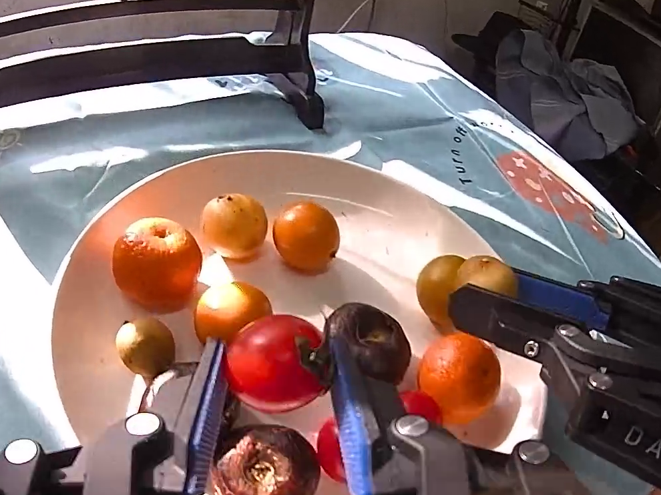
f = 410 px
Starting at the middle of the photo, does the path to the brownish-yellow fruit near (436, 279) head towards or away from the left border?
Answer: away from
If you read the image row by row starting at the top edge, which of the brownish-yellow fruit near (436, 279) or the red tomato near (270, 378) comes up first?
Answer: the brownish-yellow fruit
After applying np.flipud to the image, which would appear higher, the dull yellow-brown round fruit near (233, 219) or the red tomato near (270, 378)?
Answer: the red tomato
If you walked around to the far side and faced the camera, would the red tomato near (270, 378) be on your left or right relative to the brownish-yellow fruit near (436, 279)?
Answer: right
